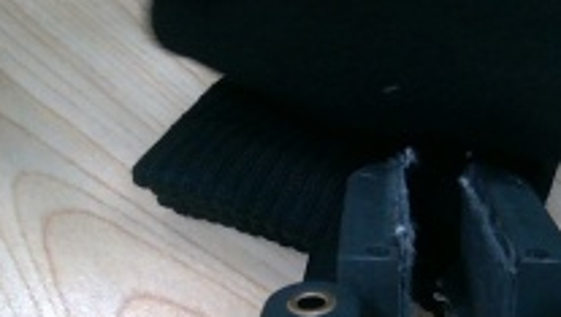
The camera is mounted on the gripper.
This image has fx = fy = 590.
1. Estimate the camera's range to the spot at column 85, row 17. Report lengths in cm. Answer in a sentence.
It's 17.7 cm away.
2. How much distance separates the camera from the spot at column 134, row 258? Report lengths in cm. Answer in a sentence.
It's about 12.8 cm away.
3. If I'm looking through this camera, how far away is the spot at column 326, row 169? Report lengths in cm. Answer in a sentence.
It's roughly 10.4 cm from the lens.
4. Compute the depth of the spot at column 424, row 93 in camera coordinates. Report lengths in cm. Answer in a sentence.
I'd say 8.9 cm.
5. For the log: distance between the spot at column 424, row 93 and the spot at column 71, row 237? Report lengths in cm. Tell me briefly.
Close to 8.5 cm.
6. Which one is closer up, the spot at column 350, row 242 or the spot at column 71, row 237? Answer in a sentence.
The spot at column 350, row 242 is in front.
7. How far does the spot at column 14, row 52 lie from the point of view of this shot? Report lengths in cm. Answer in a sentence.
The camera is 17.3 cm from the spot at column 14, row 52.
